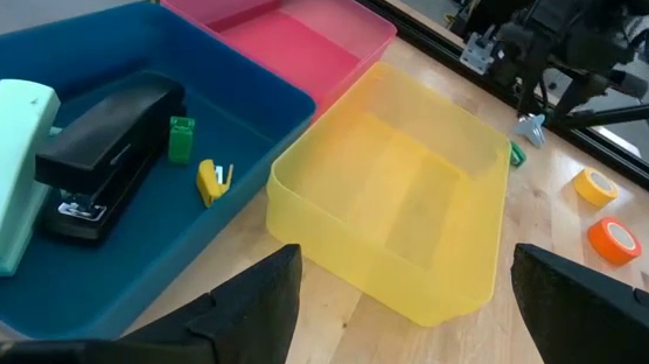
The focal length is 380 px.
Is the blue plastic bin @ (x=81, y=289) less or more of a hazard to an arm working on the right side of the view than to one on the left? less
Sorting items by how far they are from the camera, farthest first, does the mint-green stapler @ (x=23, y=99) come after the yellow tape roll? yes
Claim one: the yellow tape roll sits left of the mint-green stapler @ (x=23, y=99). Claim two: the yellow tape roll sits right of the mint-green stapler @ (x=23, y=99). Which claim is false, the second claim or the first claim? the first claim
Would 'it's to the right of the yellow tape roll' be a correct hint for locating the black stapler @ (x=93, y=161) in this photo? no
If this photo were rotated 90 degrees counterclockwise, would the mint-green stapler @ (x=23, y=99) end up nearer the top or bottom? bottom
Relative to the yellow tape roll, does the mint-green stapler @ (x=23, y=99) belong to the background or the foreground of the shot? the foreground
